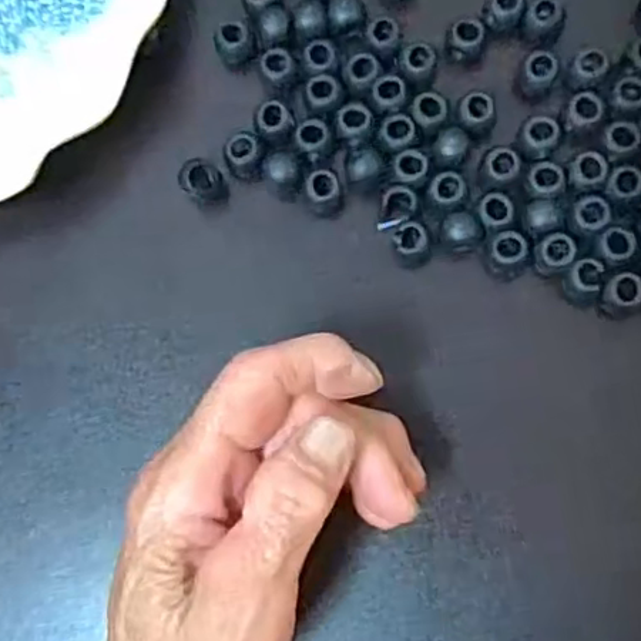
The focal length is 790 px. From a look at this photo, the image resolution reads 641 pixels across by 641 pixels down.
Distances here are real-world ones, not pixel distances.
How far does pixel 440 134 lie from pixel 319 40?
2.30 inches

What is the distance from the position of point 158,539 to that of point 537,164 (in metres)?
0.177

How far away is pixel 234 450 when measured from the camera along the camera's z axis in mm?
228

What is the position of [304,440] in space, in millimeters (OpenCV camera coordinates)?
(-5, 34, 222)

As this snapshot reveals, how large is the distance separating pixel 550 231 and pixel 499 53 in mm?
79

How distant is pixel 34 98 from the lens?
30.1cm

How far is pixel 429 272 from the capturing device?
29.3 cm

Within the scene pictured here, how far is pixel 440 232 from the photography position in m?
0.283

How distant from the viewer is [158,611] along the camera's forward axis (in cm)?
21.1

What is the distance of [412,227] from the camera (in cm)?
28.0

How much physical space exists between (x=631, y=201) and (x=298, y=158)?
0.391ft

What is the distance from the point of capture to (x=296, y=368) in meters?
0.231

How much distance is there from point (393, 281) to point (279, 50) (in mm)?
96

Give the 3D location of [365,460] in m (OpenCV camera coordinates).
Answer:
(0.013, 0.042, 0.237)

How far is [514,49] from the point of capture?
30.5cm

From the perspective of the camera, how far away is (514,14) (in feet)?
0.948

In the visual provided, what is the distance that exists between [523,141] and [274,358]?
0.127 metres

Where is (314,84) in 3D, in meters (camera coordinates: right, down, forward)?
(-0.002, -0.087, 0.290)
